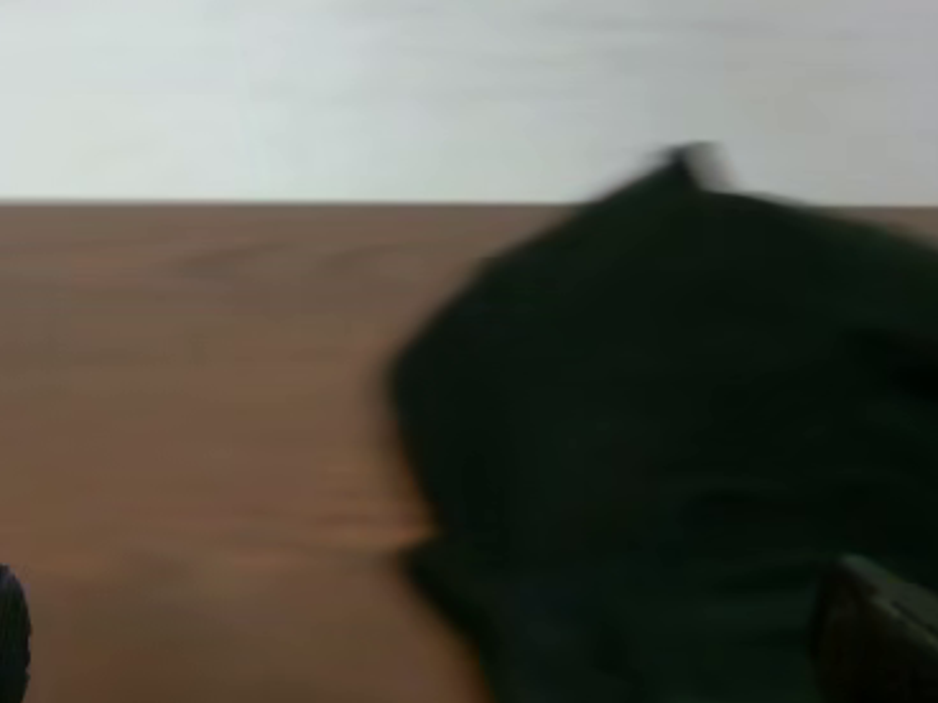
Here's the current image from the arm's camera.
How deep is the black soft fabric garment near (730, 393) relative to the fingertips, in the gripper's pointing direction? 0.29 m in the pointing direction.
Find the left/right offset of the black soft fabric garment relative to the tips of the gripper. That's 0.17 m right.
